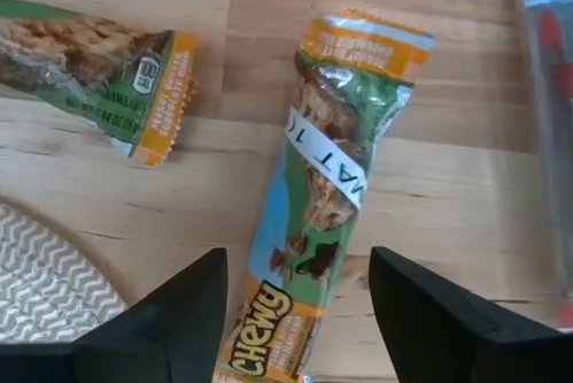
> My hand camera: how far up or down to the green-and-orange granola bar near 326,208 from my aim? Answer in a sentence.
The up/down offset of the green-and-orange granola bar near 326,208 from the tool axis, in the tool frame, is 12 mm up.
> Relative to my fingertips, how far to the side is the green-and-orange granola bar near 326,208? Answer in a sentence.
The horizontal offset in the image from the tool tip to the green-and-orange granola bar near 326,208 is 8 mm to the right.
